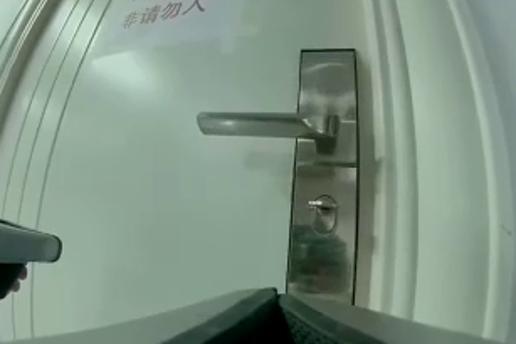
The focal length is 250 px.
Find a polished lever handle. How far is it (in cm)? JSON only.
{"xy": [256, 125], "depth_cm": 22.3}
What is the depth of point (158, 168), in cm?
30.7
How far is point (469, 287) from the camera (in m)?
0.172
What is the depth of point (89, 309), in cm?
27.1
